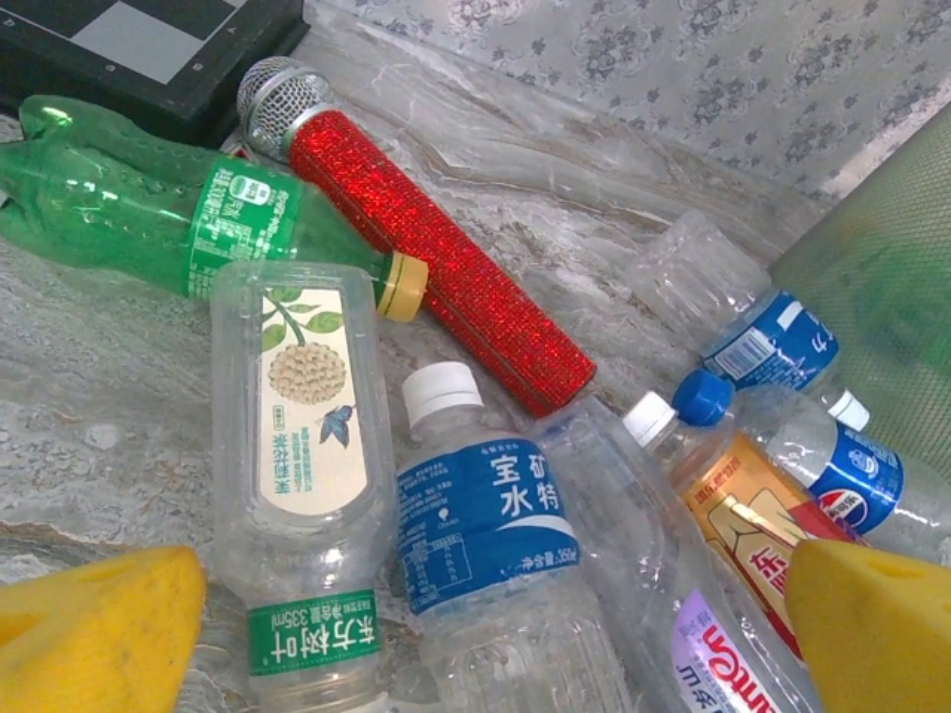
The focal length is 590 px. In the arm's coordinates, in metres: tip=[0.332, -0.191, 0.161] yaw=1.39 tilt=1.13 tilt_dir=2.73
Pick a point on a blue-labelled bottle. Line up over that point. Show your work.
Blue-labelled bottle: pixel (502, 602)
Spot straight below the gripper: (340, 665)
Error right in the image ≈ 0.044 m
Error up in the image ≈ 0.019 m
Image right, in the arm's axes = (cos(yaw), sin(yaw)) = (cos(1.39), sin(1.39)) = (0.180, 0.984)
Image up, in the arm's axes = (-sin(yaw), cos(yaw)) = (-0.984, 0.180)
Move = error right · image right + error up · image up = 0.044 · (0.180, 0.984) + 0.019 · (-0.984, 0.180) = (-0.011, 0.047) m
Goal = tip + move = (0.332, -0.191) + (-0.011, 0.047) = (0.321, -0.144) m
Length of the move = √((-0.011)² + 0.047²) = 0.048 m
Already lined up (within 0.02 m)? 0.048 ≥ 0.02, so no
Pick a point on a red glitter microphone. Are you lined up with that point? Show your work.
Red glitter microphone: pixel (291, 125)
Spot straight below the gripper: (340, 665)
Error right in the image ≈ -0.060 m
Error up in the image ≈ 0.229 m
Image right, in the arm's axes = (cos(yaw), sin(yaw)) = (cos(1.39), sin(1.39)) = (0.180, 0.984)
Image up, in the arm's axes = (-sin(yaw), cos(yaw)) = (-0.984, 0.180)
Move = error right · image right + error up · image up = -0.060 · (0.180, 0.984) + 0.229 · (-0.984, 0.180) = (-0.236, -0.018) m
Goal = tip + move = (0.332, -0.191) + (-0.236, -0.018) = (0.096, -0.209) m
Length of the move = √((-0.236)² + (-0.018)²) = 0.237 m
Lined up (within 0.02 m)? 0.237 ≥ 0.02, so no
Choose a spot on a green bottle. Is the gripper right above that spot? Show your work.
Green bottle: pixel (110, 196)
Spot straight below the gripper: (340, 665)
Error right in the image ≈ -0.107 m
Error up in the image ≈ 0.139 m
Image right, in the arm's axes = (cos(yaw), sin(yaw)) = (cos(1.39), sin(1.39)) = (0.180, 0.984)
Image up, in the arm's axes = (-sin(yaw), cos(yaw)) = (-0.984, 0.180)
Move = error right · image right + error up · image up = -0.107 · (0.180, 0.984) + 0.139 · (-0.984, 0.180) = (-0.156, -0.080) m
Goal = tip + move = (0.332, -0.191) + (-0.156, -0.080) = (0.176, -0.271) m
Length of the move = √((-0.156)² + (-0.080)²) = 0.175 m
Lined up (within 0.02 m)? 0.175 ≥ 0.02, so no
